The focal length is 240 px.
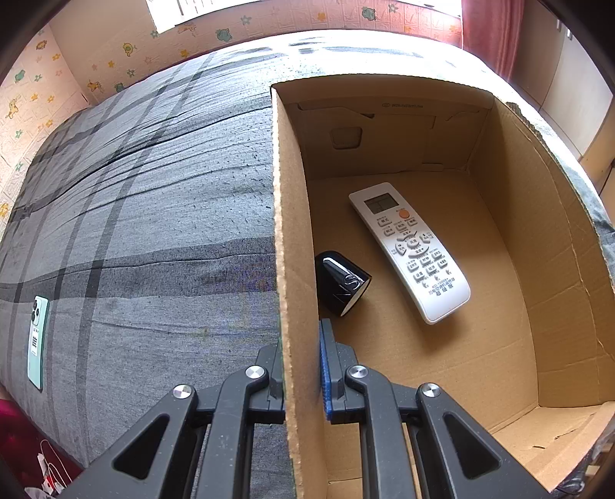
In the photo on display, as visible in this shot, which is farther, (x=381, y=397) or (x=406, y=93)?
(x=406, y=93)

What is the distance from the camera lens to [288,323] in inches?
2.79

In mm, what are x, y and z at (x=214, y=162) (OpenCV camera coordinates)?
(-115, -135, 273)

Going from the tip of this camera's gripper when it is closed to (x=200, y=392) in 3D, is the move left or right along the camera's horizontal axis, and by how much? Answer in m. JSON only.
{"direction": "left", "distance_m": 0.036}

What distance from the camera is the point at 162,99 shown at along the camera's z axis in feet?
1.375

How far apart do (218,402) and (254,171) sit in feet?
0.804

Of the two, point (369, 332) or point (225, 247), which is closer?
point (369, 332)

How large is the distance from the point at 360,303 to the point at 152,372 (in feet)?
0.634

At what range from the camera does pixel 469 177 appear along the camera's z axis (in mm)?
218

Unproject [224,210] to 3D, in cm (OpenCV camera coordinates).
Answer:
(-8.2, -5.8, 23.5)

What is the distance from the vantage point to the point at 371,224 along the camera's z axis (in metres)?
0.188

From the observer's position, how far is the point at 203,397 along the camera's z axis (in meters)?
0.068

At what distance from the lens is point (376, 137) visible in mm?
192

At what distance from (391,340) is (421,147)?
19.0 cm

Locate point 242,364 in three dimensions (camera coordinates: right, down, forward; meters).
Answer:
(-0.046, 0.076, 0.168)

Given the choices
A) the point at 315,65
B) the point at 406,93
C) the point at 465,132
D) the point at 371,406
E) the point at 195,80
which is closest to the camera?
the point at 371,406

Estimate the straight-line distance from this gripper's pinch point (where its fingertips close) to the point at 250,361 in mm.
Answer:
67

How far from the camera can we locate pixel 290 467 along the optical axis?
5.04 inches

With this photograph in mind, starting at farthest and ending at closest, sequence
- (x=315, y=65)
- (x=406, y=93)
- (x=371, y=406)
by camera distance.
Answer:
(x=315, y=65)
(x=406, y=93)
(x=371, y=406)

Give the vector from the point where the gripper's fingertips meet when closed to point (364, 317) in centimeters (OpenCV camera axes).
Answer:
(4.8, 0.5, 4.3)

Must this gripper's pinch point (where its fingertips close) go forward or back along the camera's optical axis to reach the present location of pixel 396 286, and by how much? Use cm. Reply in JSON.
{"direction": "forward", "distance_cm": 5.0}

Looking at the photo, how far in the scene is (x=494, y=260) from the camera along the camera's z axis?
17.5cm

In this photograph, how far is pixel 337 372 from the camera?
0.079 metres

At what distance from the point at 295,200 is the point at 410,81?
0.505ft

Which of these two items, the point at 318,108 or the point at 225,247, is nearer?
the point at 318,108

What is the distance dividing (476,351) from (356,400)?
0.492 ft

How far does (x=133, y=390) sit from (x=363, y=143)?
0.322m
